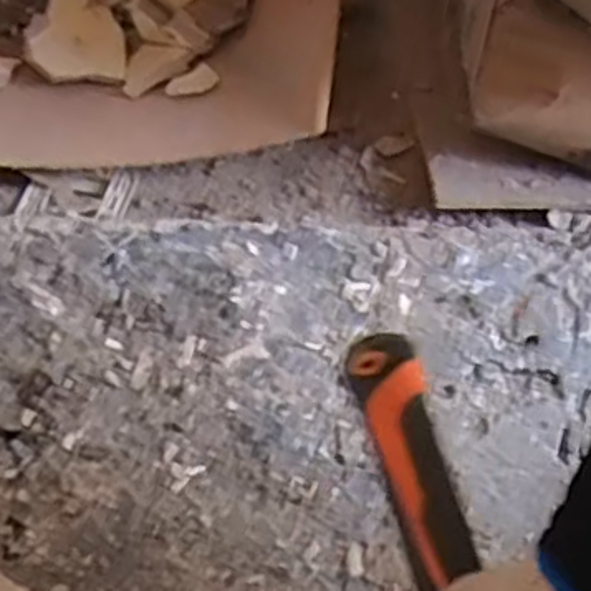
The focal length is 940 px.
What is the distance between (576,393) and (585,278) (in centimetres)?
8.5

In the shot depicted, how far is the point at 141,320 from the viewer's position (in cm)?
62.1

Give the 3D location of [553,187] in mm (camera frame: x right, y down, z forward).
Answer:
(205, -85, 728)

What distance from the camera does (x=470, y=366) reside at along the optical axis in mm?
595

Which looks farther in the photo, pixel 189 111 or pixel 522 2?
pixel 189 111

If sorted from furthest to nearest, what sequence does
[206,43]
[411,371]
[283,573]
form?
[206,43] → [283,573] → [411,371]

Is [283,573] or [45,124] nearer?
[283,573]

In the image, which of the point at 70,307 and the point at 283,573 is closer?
the point at 283,573

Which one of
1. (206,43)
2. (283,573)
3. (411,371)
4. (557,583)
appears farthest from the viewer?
(206,43)

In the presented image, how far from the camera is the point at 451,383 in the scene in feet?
1.937

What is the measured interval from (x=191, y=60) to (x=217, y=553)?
452 millimetres

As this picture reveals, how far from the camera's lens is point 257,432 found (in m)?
0.577

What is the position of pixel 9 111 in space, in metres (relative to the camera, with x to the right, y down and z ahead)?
(-0.241, -0.156, 0.803)

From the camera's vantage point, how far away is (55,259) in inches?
25.32

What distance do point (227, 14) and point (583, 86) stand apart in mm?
339

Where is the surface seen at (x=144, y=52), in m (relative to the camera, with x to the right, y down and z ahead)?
(-0.134, -0.217, 0.831)

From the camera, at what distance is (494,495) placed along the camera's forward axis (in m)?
0.551

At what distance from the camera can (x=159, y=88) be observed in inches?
32.12

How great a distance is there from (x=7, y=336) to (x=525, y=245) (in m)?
0.347

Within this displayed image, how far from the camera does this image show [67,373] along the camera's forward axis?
0.604 meters

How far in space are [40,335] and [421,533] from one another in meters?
0.305

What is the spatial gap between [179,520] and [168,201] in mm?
307

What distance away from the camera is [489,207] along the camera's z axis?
729mm
